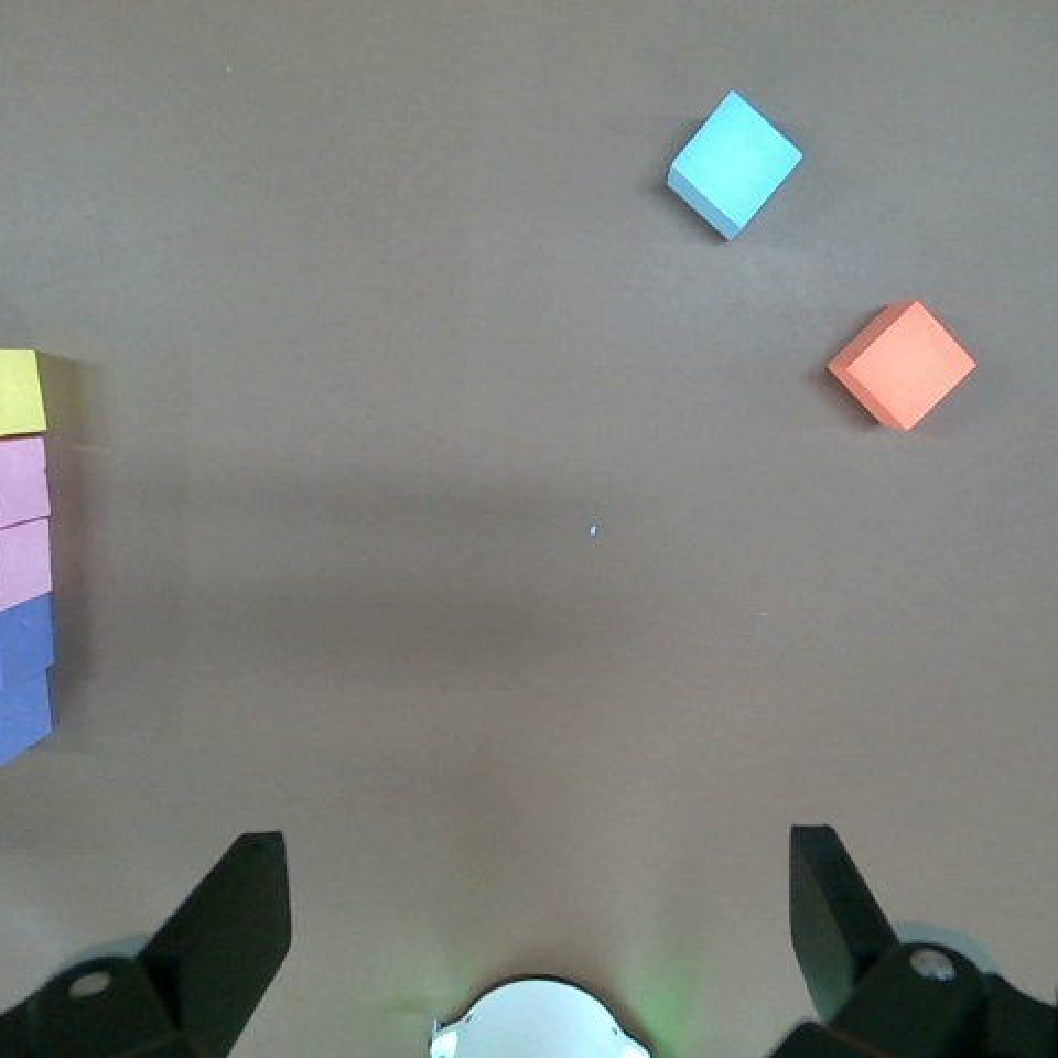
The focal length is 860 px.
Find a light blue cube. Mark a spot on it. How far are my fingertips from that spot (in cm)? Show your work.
Where the fingertips would meet: pixel (539, 843), depth ≈ 16.4 cm
Light blue cube: pixel (735, 159), depth ≈ 53.5 cm
Forward = object depth - fingertip depth = 53.5 - 16.4 = 37.1 cm
Right of the fingertips ≈ 9.9 cm
Down from the fingertips ≈ -29.5 cm
Total distance = sqrt(forward^2 + right^2 + down^2) = sqrt(37.1^2 + 9.9^2 + (-29.5)^2) = 48.4 cm
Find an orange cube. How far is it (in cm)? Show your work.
Position in the image: (902, 364)
Edge pixels: (862, 402), (942, 326)
Apparent size = sqrt((942 - 862)^2 + (402 - 326)^2) = 110 px
Actual size ≈ 6.9 cm
Distance = focal length * actual size / apparent size = 860 * 6.9 / 110 = 53.9 cm
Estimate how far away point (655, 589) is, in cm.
65.4
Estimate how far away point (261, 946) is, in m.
0.138
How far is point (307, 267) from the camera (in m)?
0.613
